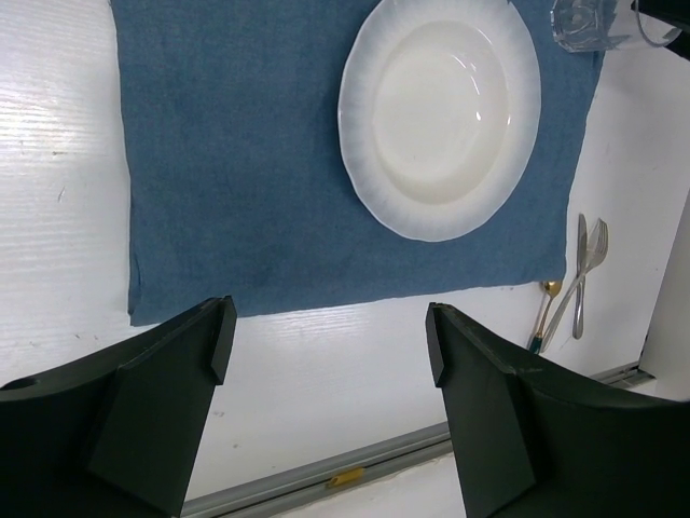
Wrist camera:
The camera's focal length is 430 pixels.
1. Which sits further from the lens, the point at <297, 276> or the point at <147, 110>?
Options: the point at <147, 110> | the point at <297, 276>
the point at <297, 276>
2. Which sits further from the lens, the point at <535, 93> or the point at <10, 166>?
Options: the point at <535, 93> | the point at <10, 166>
the point at <535, 93>
3. Which sits further from the lens, the point at <300, 67> or the point at <68, 372>?
Options: the point at <300, 67> | the point at <68, 372>
the point at <300, 67>
4. How far away does the point at <596, 124> sit from the point where this was shot?
Options: 0.93 m | 1.73 m | 0.50 m
0.50 m
5. Give me the direct distance from the point at <300, 67> to the point at <297, 276>.
Options: 0.09 m | 0.54 m | 0.16 m | 0.29 m
0.16 m
